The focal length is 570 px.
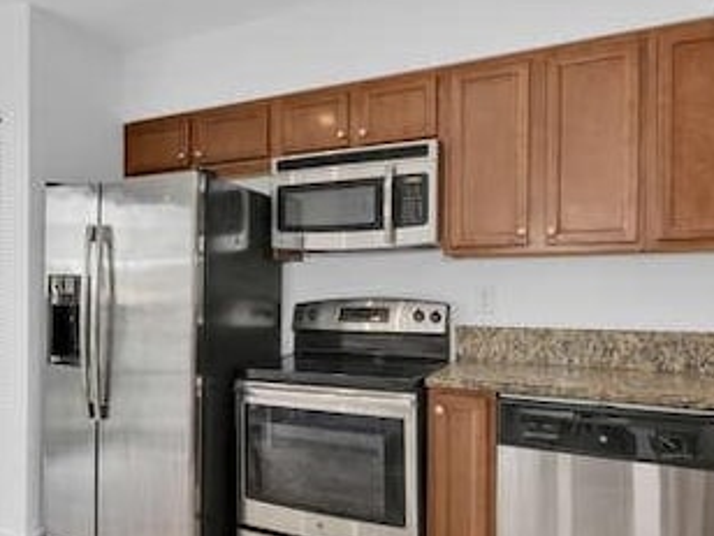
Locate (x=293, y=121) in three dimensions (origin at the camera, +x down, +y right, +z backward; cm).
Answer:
(-73, -36, -293)

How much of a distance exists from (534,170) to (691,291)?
0.81m

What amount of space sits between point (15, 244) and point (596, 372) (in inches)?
108

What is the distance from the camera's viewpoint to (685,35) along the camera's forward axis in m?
2.45

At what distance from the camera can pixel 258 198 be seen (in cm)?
286

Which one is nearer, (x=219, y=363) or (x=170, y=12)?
(x=219, y=363)

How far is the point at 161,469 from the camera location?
2373 mm

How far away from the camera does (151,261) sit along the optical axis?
241cm

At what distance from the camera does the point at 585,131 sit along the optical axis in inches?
99.7

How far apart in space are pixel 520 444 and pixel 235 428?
1.21 metres

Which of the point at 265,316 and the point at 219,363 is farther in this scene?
the point at 265,316

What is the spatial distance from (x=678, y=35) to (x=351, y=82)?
50.6 inches

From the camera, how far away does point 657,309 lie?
105 inches

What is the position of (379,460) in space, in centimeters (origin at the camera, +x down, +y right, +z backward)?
(77, 6, -228)

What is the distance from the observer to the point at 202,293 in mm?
2378

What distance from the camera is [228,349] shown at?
2561 millimetres

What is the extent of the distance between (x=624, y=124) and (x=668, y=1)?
1.61 feet

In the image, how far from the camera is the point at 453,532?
2264mm

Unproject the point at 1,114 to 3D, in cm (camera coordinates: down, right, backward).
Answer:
(-79, -186, -273)

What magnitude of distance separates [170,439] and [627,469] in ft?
5.64
